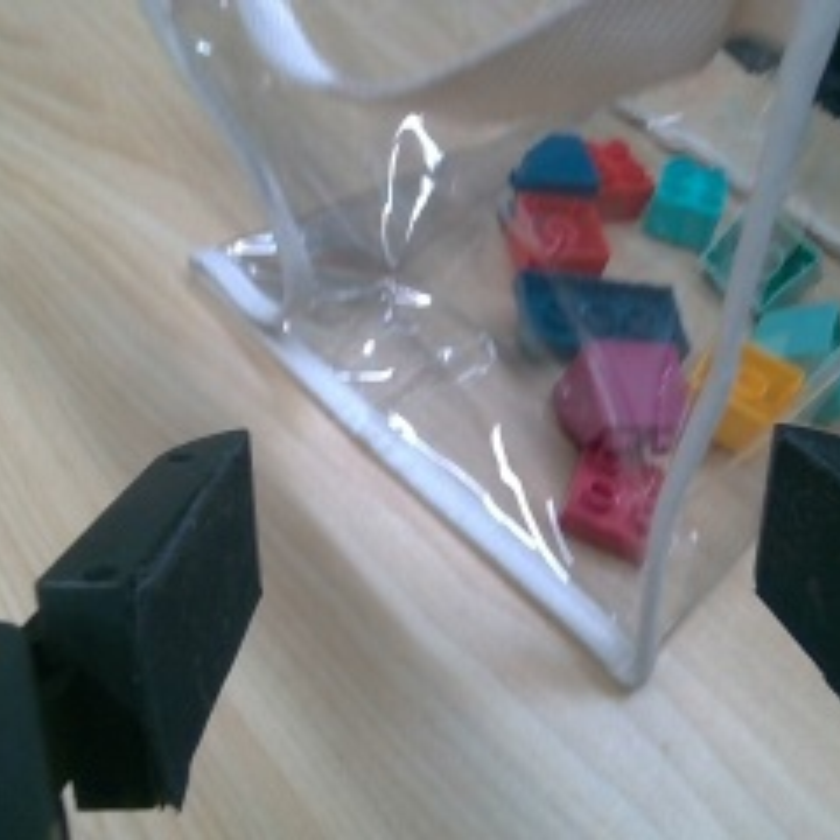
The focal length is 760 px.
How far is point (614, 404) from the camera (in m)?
0.23
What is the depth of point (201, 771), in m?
0.18
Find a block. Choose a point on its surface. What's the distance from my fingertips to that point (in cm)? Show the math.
Where the fingertips would meet: at (507, 464), depth ≈ 11.2 cm
Block: at (680, 218), depth ≈ 32.0 cm
Forward = object depth - fingertip depth = 32.0 - 11.2 = 20.8 cm
Right of the fingertips ≈ 9.0 cm
Down from the fingertips ≈ -9.1 cm
Straight-line distance = √(forward² + right² + down²) = √(20.8² + 9.0² + (-9.1)²) = 24.4 cm
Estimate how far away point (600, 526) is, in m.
0.23
